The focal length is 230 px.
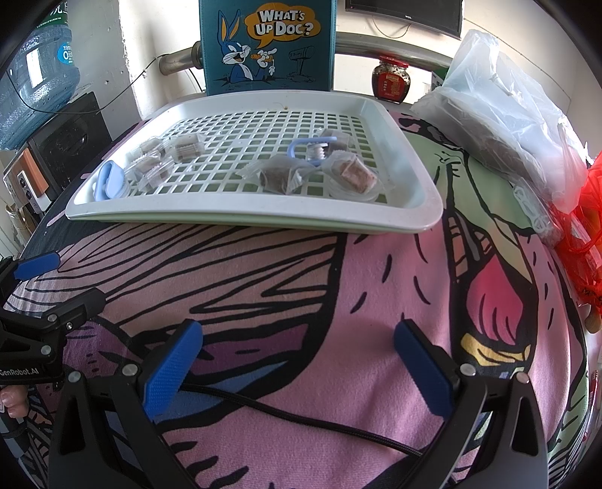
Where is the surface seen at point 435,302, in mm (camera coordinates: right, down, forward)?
(82, 29, 119)

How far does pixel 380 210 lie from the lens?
11.5 cm

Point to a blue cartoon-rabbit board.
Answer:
(267, 45)

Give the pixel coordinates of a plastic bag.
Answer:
(500, 109)

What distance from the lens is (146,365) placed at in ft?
0.206

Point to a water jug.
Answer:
[38, 79]

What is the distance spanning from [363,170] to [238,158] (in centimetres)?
11.4

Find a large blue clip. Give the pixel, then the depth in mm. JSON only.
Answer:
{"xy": [109, 182], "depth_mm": 146}

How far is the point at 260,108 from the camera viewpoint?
271 millimetres

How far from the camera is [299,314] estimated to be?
0.119 metres

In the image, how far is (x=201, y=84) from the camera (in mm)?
543

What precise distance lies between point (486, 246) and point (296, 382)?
0.174m

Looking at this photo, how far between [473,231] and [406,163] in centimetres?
8.2

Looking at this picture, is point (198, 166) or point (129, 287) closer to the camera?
point (129, 287)

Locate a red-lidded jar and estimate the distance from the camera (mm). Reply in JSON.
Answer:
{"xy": [391, 81], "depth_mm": 337}

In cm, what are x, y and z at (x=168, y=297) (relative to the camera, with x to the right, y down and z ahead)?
(-7.9, 2.6, 12.3)

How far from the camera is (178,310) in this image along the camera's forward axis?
119 mm

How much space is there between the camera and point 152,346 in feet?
0.341

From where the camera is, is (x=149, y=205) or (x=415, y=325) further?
(x=149, y=205)

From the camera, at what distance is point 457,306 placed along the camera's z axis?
11.6 cm

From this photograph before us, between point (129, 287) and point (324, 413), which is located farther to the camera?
point (129, 287)

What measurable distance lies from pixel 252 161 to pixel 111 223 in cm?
14.7

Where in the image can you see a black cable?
(302,419)
